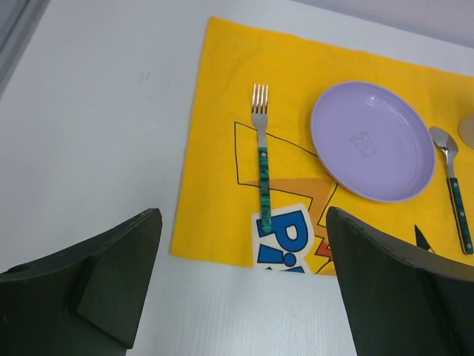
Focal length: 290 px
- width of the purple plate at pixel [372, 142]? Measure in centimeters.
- 20 cm
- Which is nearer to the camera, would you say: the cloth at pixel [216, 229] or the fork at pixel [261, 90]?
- the cloth
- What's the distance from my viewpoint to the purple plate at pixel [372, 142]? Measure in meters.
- 0.44 m
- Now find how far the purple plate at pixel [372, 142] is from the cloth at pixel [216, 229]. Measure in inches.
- 11 in
